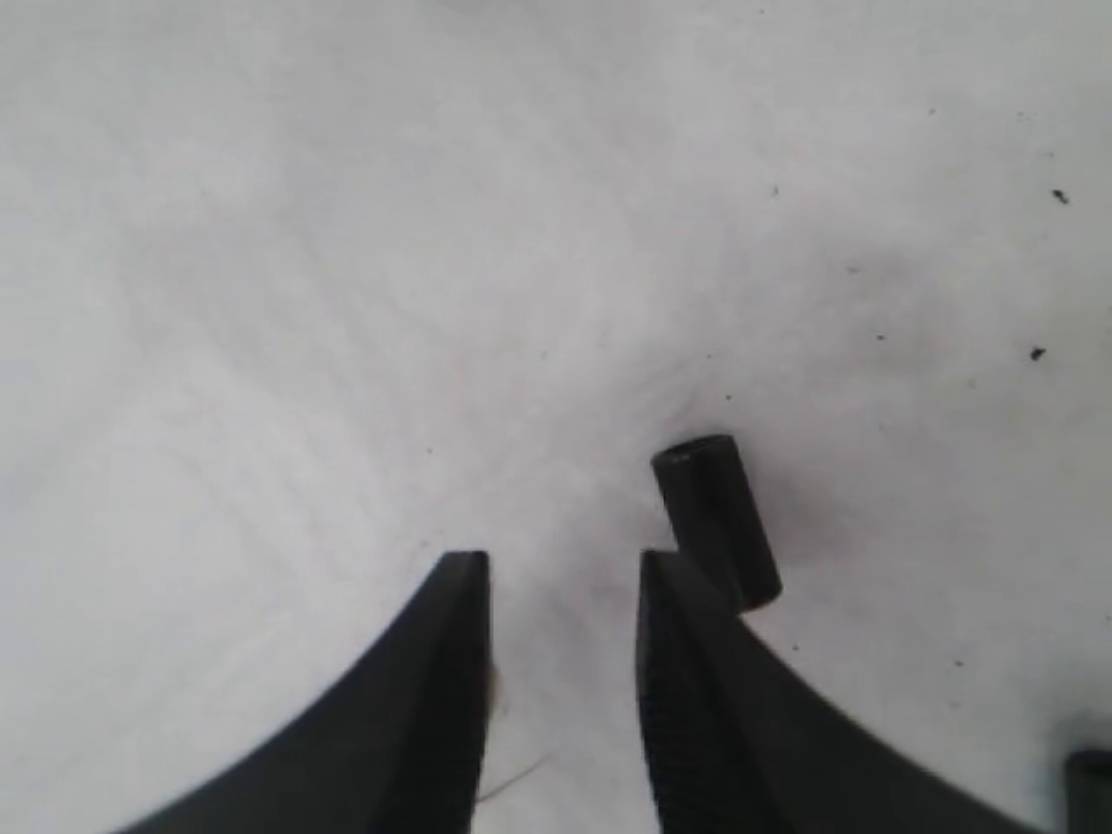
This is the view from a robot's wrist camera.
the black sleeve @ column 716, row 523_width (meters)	0.02
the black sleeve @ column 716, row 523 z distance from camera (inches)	7
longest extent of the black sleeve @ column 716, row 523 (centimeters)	4
